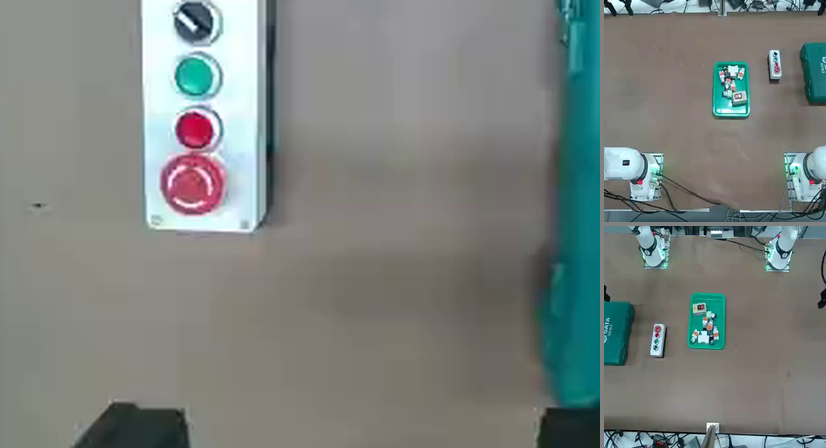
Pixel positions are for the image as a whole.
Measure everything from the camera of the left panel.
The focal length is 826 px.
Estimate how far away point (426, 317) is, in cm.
61.2
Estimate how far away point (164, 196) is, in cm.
50.8
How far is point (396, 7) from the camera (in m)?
0.57
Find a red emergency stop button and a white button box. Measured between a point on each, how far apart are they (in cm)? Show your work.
Red emergency stop button: pixel (192, 185), depth: about 50.7 cm
White button box: pixel (203, 96), depth: about 50.8 cm
Difference in the image plane: about 5.6 cm
Depth difference = 50.8 - 50.7 = 0.1 cm
Distance = sqrt(difference in the image plane^2 + depth difference^2) = sqrt(5.6^2 + 0.1^2) = 5.6 cm
